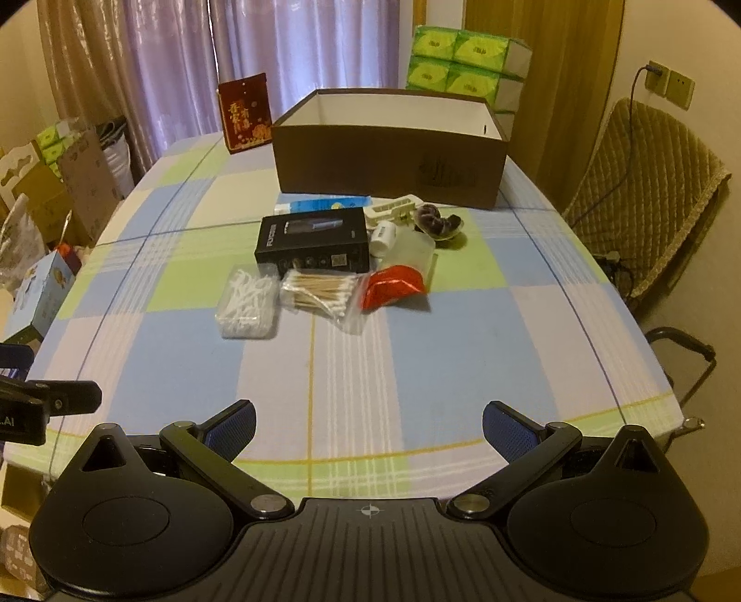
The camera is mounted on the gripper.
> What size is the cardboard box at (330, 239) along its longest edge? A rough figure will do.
5 inches
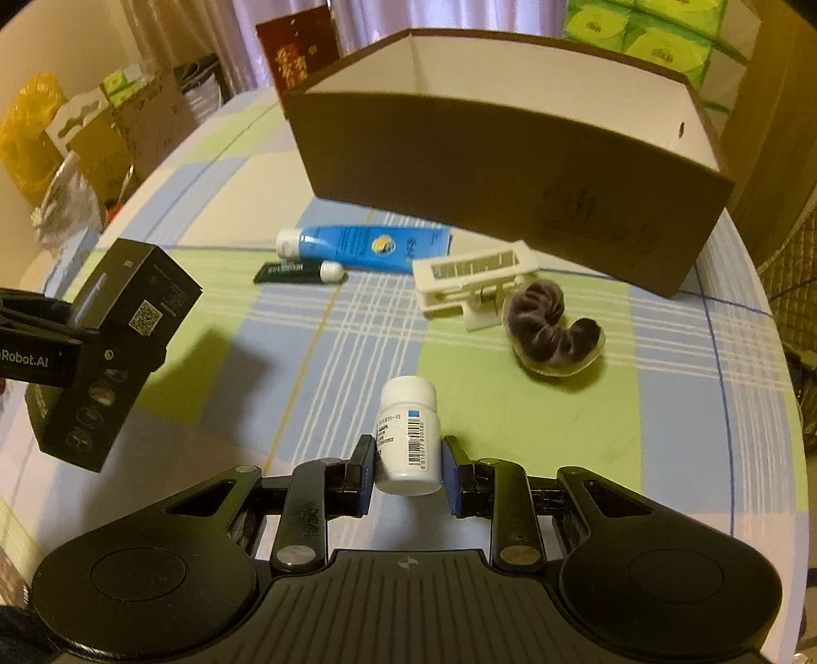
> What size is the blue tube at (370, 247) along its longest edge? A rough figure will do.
5 inches
